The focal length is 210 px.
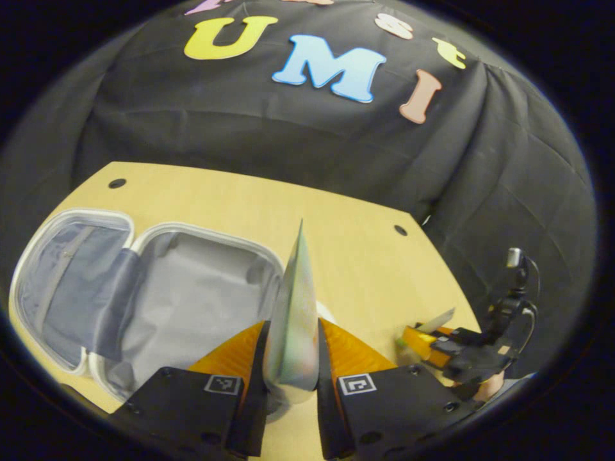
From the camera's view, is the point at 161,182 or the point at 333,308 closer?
the point at 333,308

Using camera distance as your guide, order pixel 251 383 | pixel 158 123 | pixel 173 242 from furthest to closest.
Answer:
pixel 158 123 → pixel 173 242 → pixel 251 383

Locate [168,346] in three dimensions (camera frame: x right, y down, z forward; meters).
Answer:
(-0.178, 0.175, 0.176)

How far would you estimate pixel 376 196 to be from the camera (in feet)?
2.82

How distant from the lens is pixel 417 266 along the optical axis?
50.4cm

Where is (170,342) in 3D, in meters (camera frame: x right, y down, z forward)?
(-0.179, 0.171, 0.183)

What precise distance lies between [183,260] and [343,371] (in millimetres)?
308

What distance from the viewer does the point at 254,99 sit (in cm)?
58.0

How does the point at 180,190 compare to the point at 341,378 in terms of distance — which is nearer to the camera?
the point at 341,378

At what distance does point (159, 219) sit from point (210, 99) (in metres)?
0.57

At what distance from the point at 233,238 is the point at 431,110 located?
1.01 meters

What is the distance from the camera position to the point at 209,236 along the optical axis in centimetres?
26.8

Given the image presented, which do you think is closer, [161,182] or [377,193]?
[161,182]

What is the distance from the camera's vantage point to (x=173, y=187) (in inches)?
17.58

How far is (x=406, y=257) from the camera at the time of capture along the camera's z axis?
521 millimetres

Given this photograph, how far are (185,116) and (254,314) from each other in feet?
2.66

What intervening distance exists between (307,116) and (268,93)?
0.18 m

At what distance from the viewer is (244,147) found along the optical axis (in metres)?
0.68

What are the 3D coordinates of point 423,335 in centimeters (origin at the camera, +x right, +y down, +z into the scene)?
(18.7, 18.6, 24.0)

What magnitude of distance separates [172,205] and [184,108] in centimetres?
52.3

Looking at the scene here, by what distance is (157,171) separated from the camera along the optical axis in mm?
482

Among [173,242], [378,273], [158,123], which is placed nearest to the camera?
[173,242]

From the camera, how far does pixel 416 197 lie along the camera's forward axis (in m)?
0.88
